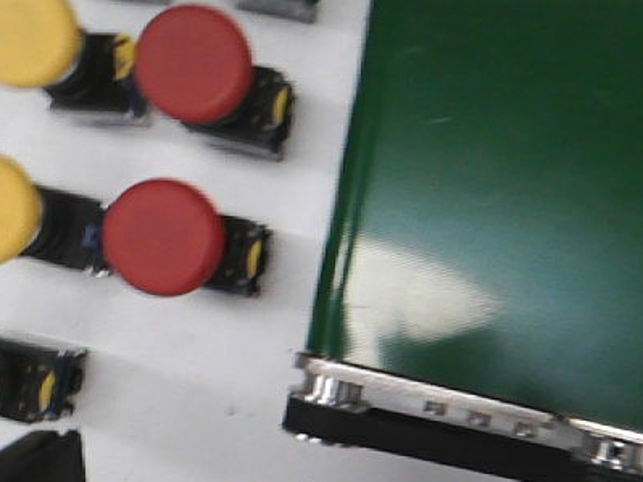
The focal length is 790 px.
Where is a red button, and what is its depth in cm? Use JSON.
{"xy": [163, 228], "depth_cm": 24.5}
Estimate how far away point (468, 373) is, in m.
0.239
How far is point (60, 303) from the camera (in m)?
0.327
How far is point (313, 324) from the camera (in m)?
0.247
